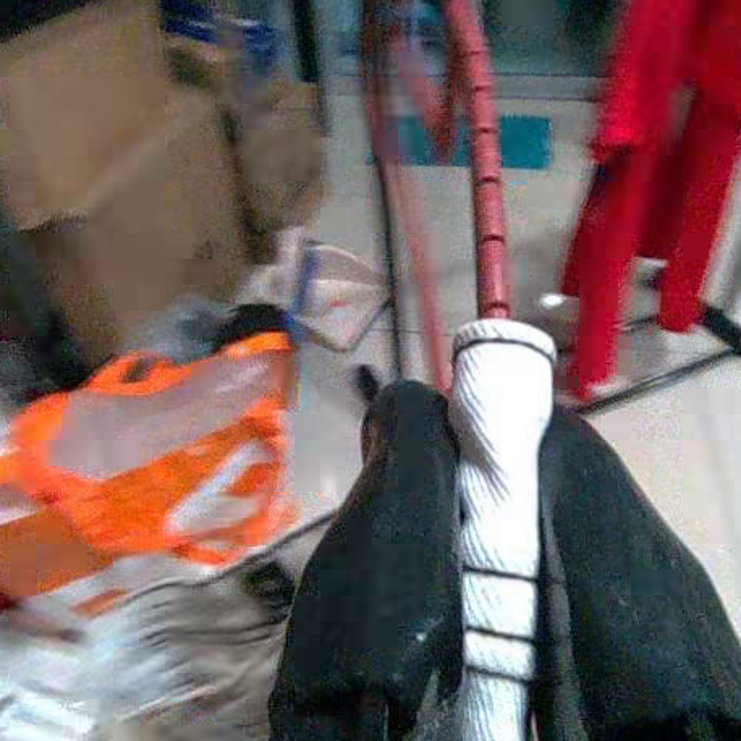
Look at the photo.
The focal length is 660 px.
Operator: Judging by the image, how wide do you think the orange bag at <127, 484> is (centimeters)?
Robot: 27.7 cm
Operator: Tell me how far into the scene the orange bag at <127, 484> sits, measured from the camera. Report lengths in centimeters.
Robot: 65.9 cm, roughly.
